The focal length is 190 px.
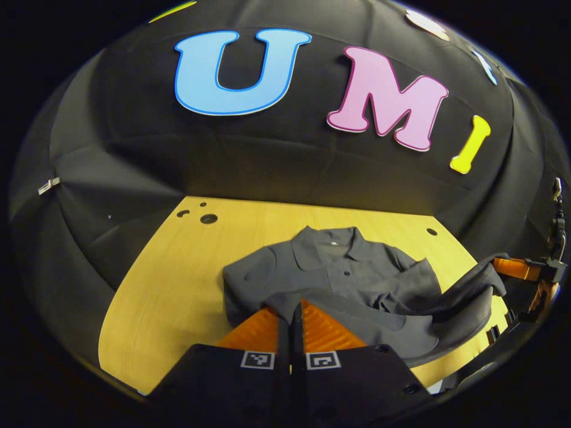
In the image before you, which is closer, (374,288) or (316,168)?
(374,288)

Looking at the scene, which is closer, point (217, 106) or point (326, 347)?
point (326, 347)

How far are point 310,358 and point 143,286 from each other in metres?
0.41

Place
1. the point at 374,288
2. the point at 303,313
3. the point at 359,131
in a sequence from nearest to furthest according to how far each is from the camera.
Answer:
1. the point at 303,313
2. the point at 374,288
3. the point at 359,131

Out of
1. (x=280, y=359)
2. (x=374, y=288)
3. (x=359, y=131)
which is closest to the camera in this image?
(x=280, y=359)

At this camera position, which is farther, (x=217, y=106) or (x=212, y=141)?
(x=212, y=141)

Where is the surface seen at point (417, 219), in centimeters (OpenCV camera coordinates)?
(55.7, 2.4, 66.9)

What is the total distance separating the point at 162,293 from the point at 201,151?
43.1 cm

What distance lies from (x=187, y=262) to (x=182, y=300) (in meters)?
0.12

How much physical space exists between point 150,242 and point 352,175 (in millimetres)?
642

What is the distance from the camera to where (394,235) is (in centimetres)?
56.0

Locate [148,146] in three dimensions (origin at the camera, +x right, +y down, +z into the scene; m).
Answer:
(-0.418, -0.235, 0.435)

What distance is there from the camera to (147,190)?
21.49 inches

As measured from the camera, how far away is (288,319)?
10.8cm

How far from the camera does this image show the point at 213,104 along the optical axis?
1.227ft

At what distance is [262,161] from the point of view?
1.728 feet

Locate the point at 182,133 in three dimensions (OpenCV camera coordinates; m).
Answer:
(-0.287, -0.254, 0.429)

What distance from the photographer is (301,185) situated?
594 millimetres

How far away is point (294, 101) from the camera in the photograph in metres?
0.39

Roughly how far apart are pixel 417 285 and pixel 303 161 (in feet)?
1.59

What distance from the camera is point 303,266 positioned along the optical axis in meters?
0.42

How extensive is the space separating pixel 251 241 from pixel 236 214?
14.5 cm

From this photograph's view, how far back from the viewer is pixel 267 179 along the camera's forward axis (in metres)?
0.58
